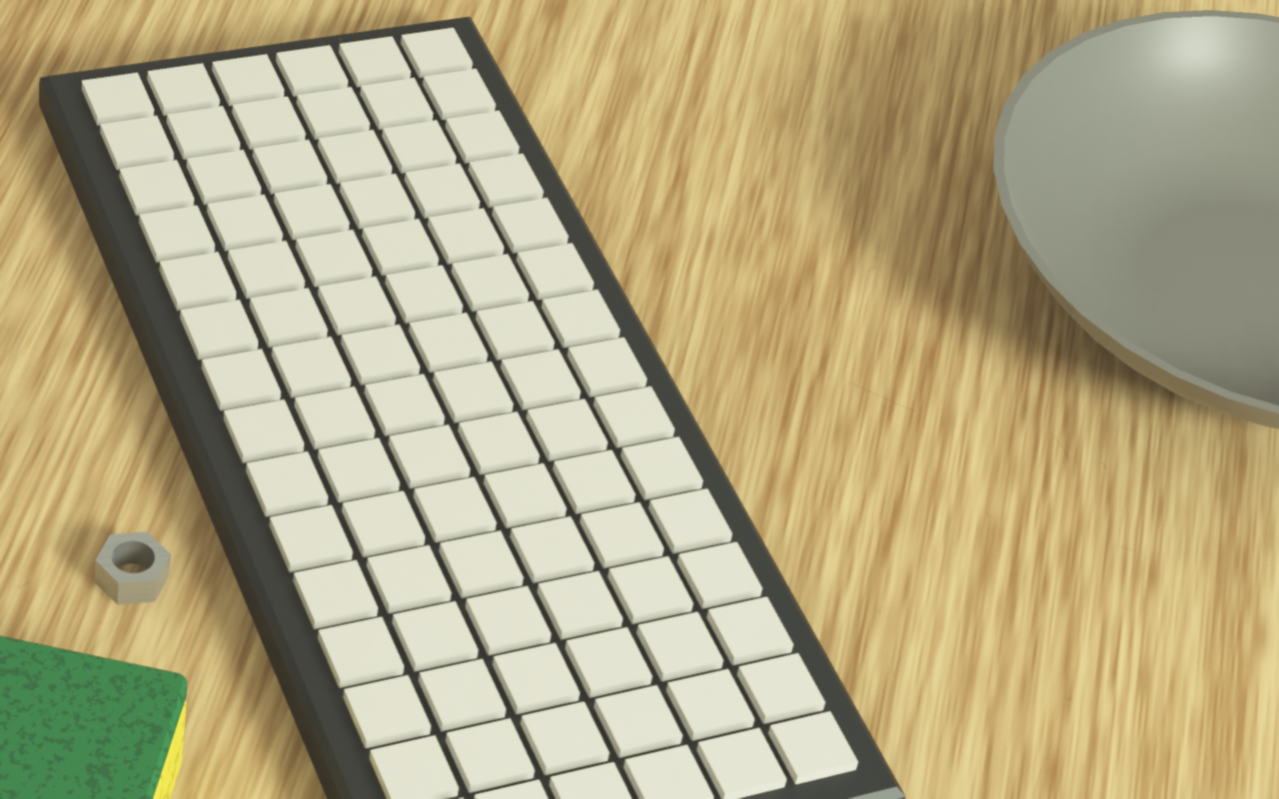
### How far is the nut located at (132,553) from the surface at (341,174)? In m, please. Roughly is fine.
approx. 0.14 m

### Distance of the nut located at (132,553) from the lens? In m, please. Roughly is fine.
approx. 0.81 m

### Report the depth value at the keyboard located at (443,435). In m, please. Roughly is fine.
approx. 0.83 m

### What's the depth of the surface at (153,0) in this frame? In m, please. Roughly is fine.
approx. 0.97 m

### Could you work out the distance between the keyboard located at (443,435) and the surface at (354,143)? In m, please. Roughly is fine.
approx. 0.11 m

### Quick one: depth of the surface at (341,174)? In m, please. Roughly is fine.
approx. 0.90 m

